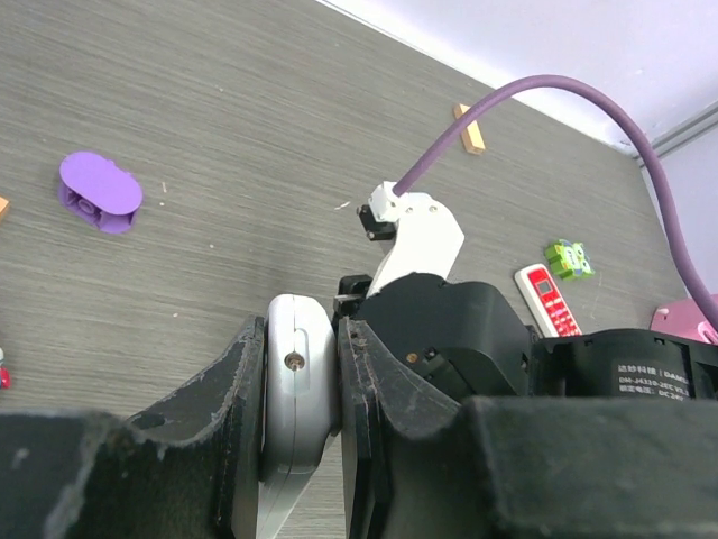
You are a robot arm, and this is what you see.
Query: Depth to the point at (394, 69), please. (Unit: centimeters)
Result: 68.6 centimeters
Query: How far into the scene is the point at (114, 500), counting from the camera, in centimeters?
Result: 3.4 centimeters
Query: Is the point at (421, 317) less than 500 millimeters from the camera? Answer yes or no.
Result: Yes
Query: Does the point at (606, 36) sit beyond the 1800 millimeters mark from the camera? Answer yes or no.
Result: No
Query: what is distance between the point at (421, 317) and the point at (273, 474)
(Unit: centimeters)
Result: 11.2 centimeters
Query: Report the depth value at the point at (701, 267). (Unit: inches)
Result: 35.1 inches
